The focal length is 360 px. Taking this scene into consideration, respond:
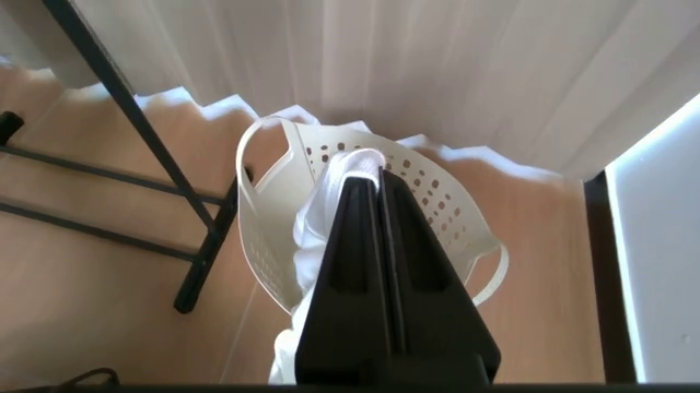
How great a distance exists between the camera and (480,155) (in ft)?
3.491

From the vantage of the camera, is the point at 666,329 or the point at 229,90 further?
the point at 229,90

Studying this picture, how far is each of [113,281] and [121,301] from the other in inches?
2.38

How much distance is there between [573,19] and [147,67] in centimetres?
106.2

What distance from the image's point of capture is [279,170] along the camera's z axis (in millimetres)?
668

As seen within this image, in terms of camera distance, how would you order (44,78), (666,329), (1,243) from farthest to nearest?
(44,78)
(1,243)
(666,329)

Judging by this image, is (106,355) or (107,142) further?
(107,142)

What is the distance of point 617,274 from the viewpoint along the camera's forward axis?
2.656 feet

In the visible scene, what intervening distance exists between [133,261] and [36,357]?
26.1cm

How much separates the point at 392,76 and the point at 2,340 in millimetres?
1062

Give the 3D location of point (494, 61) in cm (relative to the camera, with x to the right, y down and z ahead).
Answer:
(32.8, -30.6, 77.3)

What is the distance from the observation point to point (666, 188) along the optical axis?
73.4 cm

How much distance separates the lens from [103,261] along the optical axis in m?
0.848

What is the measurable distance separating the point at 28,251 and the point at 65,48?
22.72 inches

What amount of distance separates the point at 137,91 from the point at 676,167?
1396mm

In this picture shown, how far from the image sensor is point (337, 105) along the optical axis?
3.234ft

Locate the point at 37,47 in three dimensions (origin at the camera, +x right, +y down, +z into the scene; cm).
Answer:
(-87.2, -42.7, 96.6)

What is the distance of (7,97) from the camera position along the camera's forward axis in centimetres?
109.6

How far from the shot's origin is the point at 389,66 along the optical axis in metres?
0.837

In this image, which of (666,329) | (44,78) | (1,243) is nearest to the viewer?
(666,329)

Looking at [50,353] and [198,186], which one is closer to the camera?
[50,353]

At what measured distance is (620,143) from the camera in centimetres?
84.9

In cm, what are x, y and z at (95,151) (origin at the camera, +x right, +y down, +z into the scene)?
(-73.5, -13.9, 100.8)
